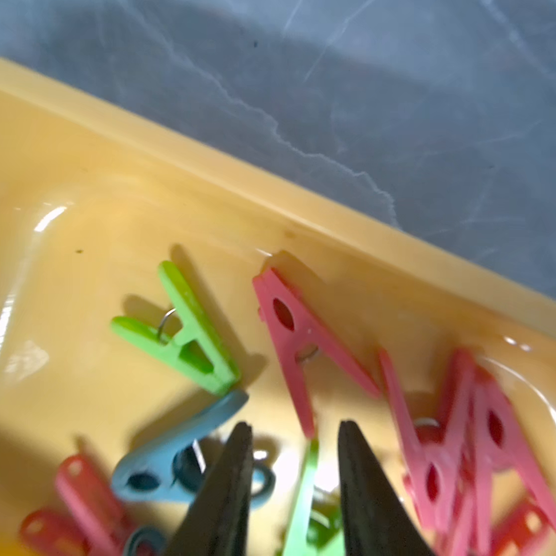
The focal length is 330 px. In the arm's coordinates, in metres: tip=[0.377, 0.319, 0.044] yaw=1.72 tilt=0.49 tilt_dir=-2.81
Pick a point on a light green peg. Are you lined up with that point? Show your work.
Light green peg: at (306, 480)
Going straight down, the gripper lands at: (292, 407)
Gap right in the image ≈ 0.005 m
Gap up in the image ≈ -0.028 m
Image right, in the arm's axes = (cos(yaw), sin(yaw)) = (cos(1.72), sin(1.72)) = (-0.149, 0.989)
Image up, in the arm's axes = (-sin(yaw), cos(yaw)) = (-0.989, -0.149)
Move = gap right × image right + gap up × image up = 0.005 × (-0.149, 0.989) + (-0.028) × (-0.989, -0.149) = (0.027, 0.009) m
Target = tip + move = (0.377, 0.319) + (0.027, 0.009) = (0.404, 0.328) m
Length of the move = √(0.027² + 0.009²) = 0.028 m
Lined up (within 0.02 m)? 0.028 ≥ 0.02, so no
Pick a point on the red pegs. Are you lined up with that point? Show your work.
Red pegs: at (460, 444)
Going straight down, the gripper lands at: (292, 407)
Gap right in the image ≈ 0.055 m
Gap up in the image ≈ -0.008 m
Image right, in the arm's axes = (cos(yaw), sin(yaw)) = (cos(1.72), sin(1.72)) = (-0.149, 0.989)
Image up, in the arm's axes = (-sin(yaw), cos(yaw)) = (-0.989, -0.149)
Move = gap right × image right + gap up × image up = 0.055 × (-0.149, 0.989) + (-0.008) × (-0.989, -0.149) = (0.000, 0.056) m
Target = tip + move = (0.377, 0.319) + (0.000, 0.056) = (0.377, 0.375) m
Length of the move = √(0.000² + 0.056²) = 0.056 m
Lined up (within 0.02 m)? 0.056 ≥ 0.02, so no
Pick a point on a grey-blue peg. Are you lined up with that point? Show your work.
Grey-blue peg: at (177, 456)
Going straight down, the gripper lands at: (292, 407)
Gap right in the image ≈ -0.041 m
Gap up in the image ≈ -0.019 m
Image right, in the arm's axes = (cos(yaw), sin(yaw)) = (cos(1.72), sin(1.72)) = (-0.149, 0.989)
Image up, in the arm's axes = (-sin(yaw), cos(yaw)) = (-0.989, -0.149)
Move = gap right × image right + gap up × image up = -0.041 × (-0.149, 0.989) + (-0.019) × (-0.989, -0.149) = (0.025, -0.038) m
Target = tip + move = (0.377, 0.319) + (0.025, -0.038) = (0.402, 0.281) m
Length of the move = √(0.025² + (-0.038)²) = 0.045 m
Lined up (within 0.02 m)? 0.045 ≥ 0.02, so no
